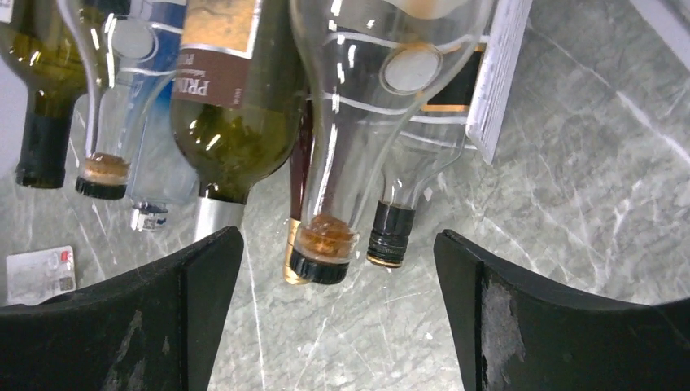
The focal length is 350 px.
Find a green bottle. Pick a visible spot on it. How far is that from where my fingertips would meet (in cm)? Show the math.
Where the fingertips would meet: pixel (337, 238), depth ≈ 14.9 cm
Green bottle: pixel (232, 138), depth ≈ 18.8 cm
Forward = object depth - fingertip depth = 18.8 - 14.9 = 3.9 cm
Right of the fingertips ≈ -5.8 cm
Down from the fingertips ≈ -4.8 cm
Straight-line distance = √(forward² + right² + down²) = √(3.9² + (-5.8)² + (-4.8)²) = 8.5 cm
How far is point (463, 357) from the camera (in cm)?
11.3
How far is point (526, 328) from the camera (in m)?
0.073
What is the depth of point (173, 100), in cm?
19.0
